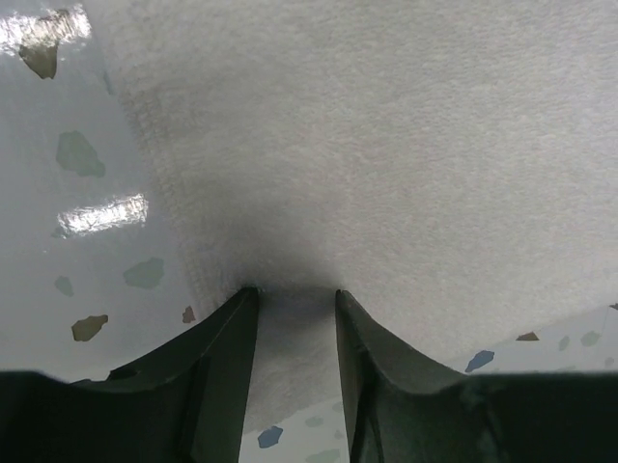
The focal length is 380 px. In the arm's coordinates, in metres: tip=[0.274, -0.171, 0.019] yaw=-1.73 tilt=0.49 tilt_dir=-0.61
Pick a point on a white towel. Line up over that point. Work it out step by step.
White towel: pixel (408, 154)
Going straight down, the gripper lands at: (290, 286)
Gap right in the picture ≈ 0.046 m
Gap up in the picture ≈ 0.052 m
Picture right, in the arm's axes = (cos(yaw), sin(yaw)) = (cos(-1.73), sin(-1.73)) = (-0.159, -0.987)
Picture up, in the arm's axes = (-sin(yaw), cos(yaw)) = (0.987, -0.159)
Move = gap right · picture right + gap up · picture up = 0.046 · (-0.159, -0.987) + 0.052 · (0.987, -0.159) = (0.044, -0.054) m
New position = tip + move = (0.274, -0.171) + (0.044, -0.054) = (0.318, -0.225) m
Distance to move = √(0.044² + (-0.054)²) = 0.070 m
Lined up before moving (within 0.02 m)? 0.070 ≥ 0.02, so no
